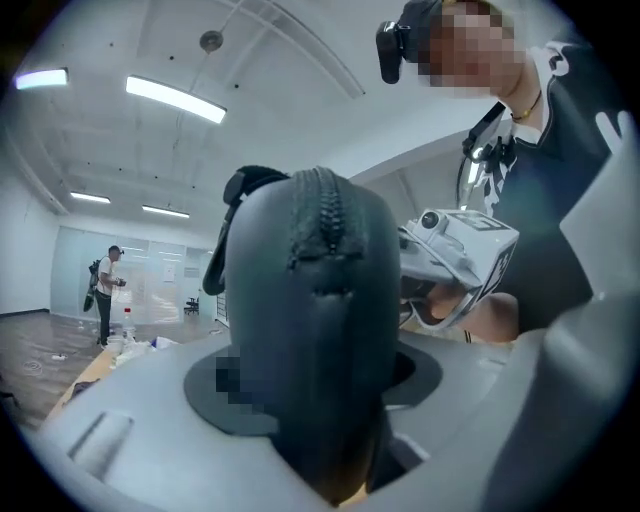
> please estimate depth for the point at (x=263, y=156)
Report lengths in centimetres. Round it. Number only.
271
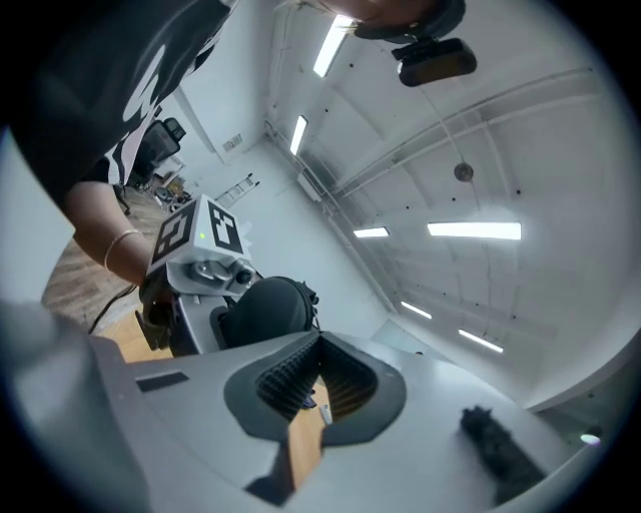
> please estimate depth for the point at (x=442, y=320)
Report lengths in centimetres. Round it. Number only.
447
